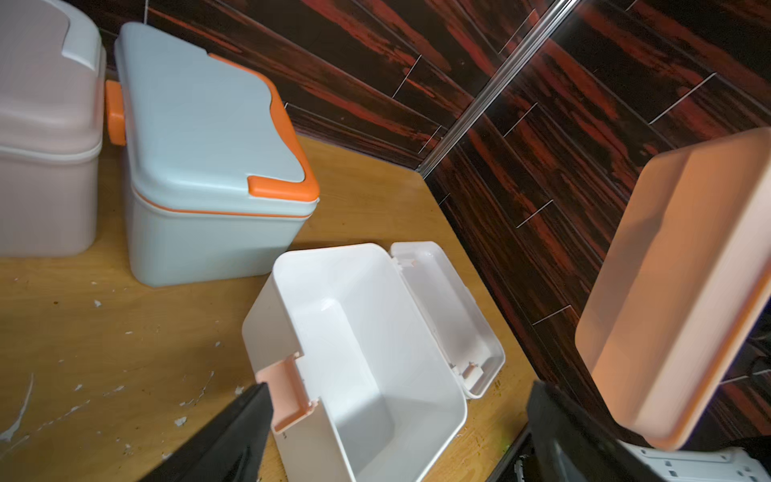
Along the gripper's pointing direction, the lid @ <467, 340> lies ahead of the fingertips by 270mm.
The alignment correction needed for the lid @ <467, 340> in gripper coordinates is 120mm right and 247mm down.
